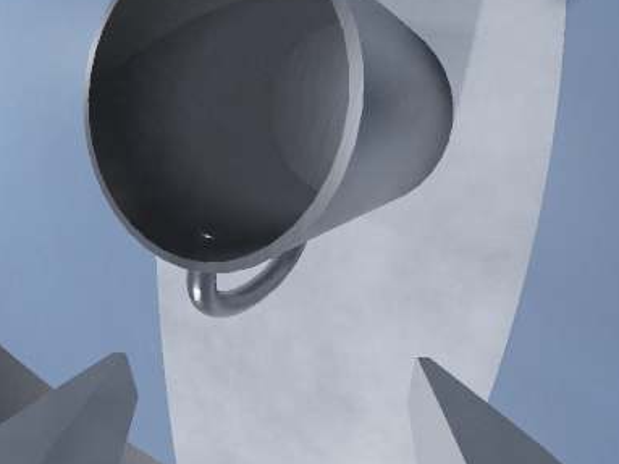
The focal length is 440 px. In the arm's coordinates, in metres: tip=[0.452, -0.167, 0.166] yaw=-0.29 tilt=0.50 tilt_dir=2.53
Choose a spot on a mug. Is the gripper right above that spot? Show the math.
Mug: pixel (254, 105)
Going straight down, the gripper lands at: (393, 266)
Offset right in the image: about -0.065 m
Offset up in the image: about 0.075 m
Image right, in the arm's axes = (cos(yaw), sin(yaw)) = (cos(-0.29), sin(-0.29)) = (0.958, -0.286)
Image up, in the arm's axes = (-sin(yaw), cos(yaw)) = (0.286, 0.958)
Move = offset right * image right + offset up * image up = -0.065 * (0.958, -0.286) + 0.075 * (0.286, 0.958) = (-0.041, 0.090) m
New position = tip + move = (0.452, -0.167) + (-0.041, 0.090) = (0.411, -0.077) m
Distance to move = sqrt((-0.041)^2 + 0.090^2) = 0.099 m
Lined up (within 0.02 m)? 0.099 >= 0.02, so no
